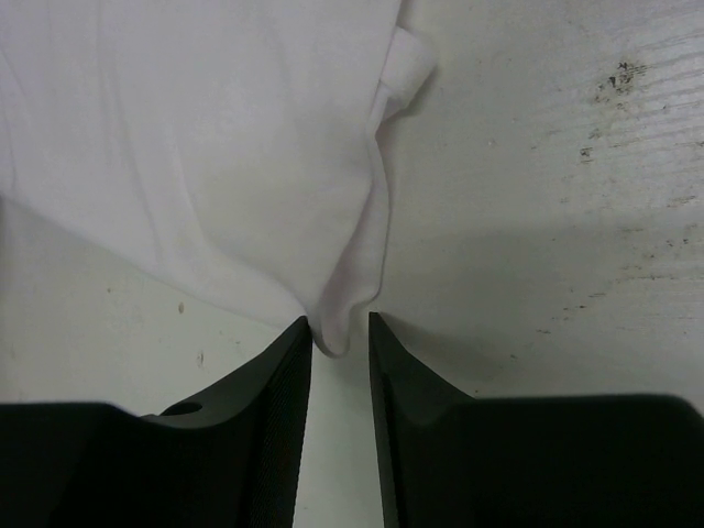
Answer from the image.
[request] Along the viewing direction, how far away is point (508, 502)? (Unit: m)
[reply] About 0.029 m
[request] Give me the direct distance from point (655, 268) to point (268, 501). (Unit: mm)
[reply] About 103 mm
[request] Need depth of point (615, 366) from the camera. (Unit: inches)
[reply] About 4.4 in
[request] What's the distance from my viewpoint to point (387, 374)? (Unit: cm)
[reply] About 9.3 cm
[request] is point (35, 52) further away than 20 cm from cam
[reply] Yes
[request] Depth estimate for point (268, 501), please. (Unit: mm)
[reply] About 79 mm
